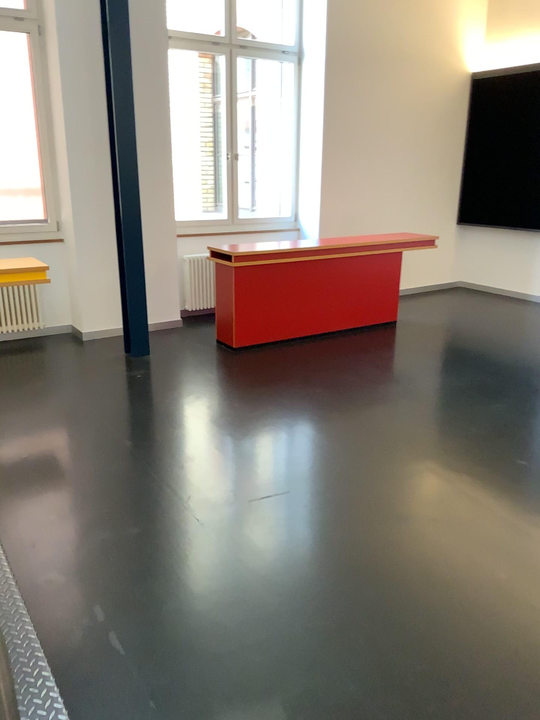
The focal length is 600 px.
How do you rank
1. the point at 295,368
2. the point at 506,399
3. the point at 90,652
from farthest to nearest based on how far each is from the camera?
the point at 295,368, the point at 506,399, the point at 90,652

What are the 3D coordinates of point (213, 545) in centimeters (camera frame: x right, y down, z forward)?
(-24, 84, 258)

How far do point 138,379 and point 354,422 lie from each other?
5.63 feet

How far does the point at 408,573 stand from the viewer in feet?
7.93

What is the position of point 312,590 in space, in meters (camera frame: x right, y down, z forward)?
(0.17, 0.92, 2.32)

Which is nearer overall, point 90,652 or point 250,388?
point 90,652

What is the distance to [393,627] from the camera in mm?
2131

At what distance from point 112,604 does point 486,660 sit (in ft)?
4.36

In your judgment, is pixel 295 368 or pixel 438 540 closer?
pixel 438 540

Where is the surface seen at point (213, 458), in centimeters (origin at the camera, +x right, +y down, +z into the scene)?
(-31, 60, 337)

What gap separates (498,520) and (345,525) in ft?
2.35

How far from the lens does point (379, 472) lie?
323 cm

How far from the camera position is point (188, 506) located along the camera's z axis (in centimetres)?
288

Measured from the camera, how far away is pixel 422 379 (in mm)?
4621

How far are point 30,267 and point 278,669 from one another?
3353mm

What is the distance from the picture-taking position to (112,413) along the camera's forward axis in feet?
13.0

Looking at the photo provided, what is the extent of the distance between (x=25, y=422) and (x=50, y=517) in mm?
1231

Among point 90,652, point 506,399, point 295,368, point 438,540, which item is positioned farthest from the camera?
point 295,368

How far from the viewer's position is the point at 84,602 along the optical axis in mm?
2225

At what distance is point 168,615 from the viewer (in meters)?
2.17

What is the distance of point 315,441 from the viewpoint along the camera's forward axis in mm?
3594

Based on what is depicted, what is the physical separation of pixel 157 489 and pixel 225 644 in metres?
1.10
